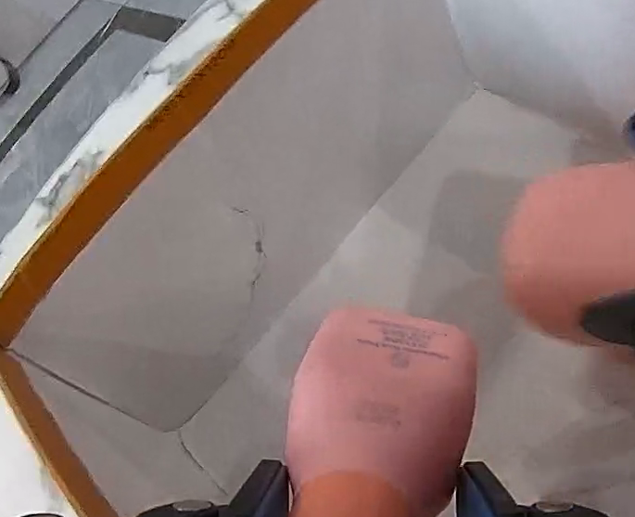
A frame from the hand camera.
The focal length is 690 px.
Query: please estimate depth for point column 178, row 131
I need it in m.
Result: approx. 0.222 meters
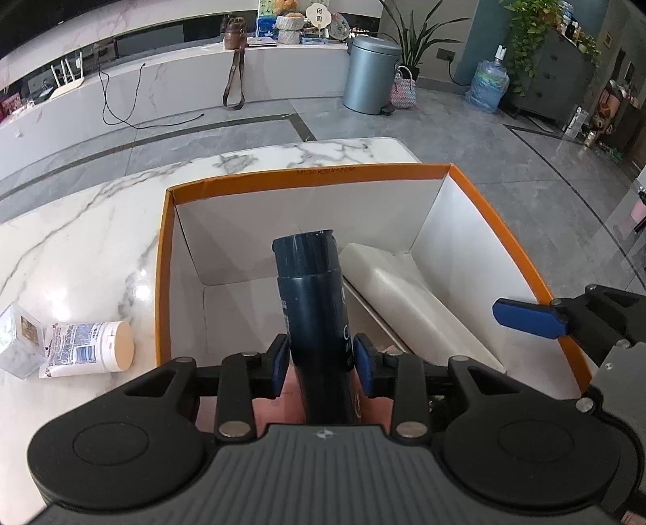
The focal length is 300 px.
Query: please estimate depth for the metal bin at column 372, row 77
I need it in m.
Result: approx. 1.262 meters
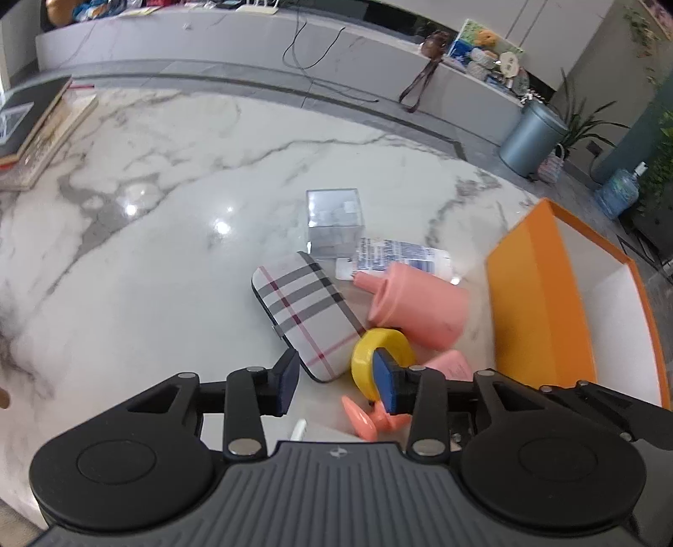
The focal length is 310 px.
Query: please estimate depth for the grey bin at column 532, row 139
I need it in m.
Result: approx. 1.290 meters
